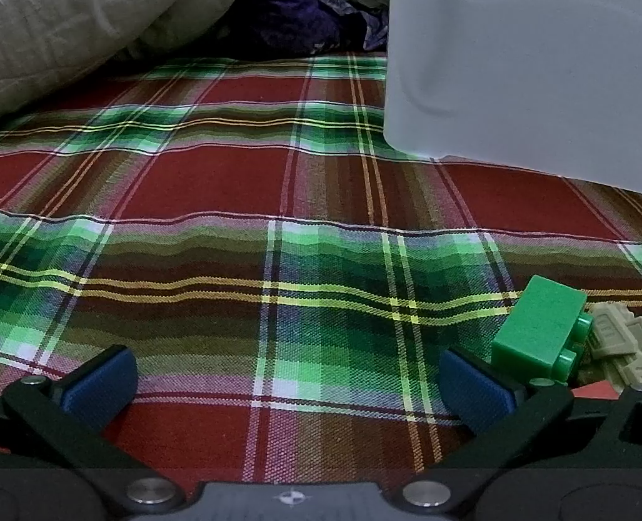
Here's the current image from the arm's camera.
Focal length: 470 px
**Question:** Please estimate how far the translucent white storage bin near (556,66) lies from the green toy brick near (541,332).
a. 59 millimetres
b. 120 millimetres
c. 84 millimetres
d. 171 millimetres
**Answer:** d

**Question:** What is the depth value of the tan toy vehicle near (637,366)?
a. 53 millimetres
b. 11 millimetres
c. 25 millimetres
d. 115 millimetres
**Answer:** d

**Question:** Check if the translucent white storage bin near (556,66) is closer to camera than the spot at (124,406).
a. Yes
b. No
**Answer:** b

